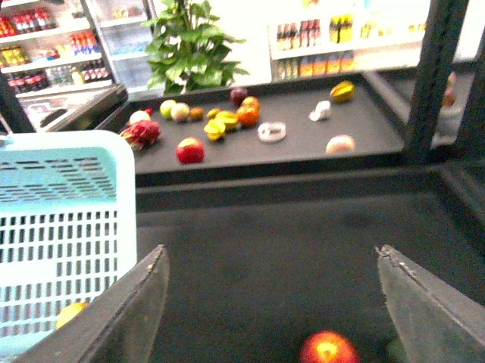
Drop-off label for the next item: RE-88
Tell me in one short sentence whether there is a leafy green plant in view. Yes, there is a leafy green plant in view.
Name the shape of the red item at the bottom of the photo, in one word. Round
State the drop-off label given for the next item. It is RE-88.
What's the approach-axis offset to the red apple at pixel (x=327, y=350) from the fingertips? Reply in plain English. Close to 171 millimetres.
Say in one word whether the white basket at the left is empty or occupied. Occupied
